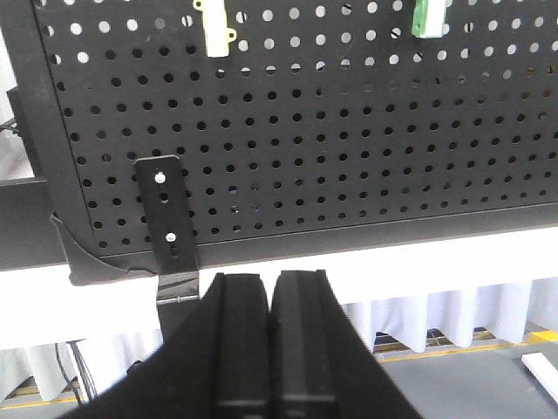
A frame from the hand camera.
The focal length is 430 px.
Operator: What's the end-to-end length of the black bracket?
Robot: around 0.101 m
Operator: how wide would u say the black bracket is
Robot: around 0.031 m
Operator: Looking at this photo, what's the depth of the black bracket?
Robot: around 0.304 m
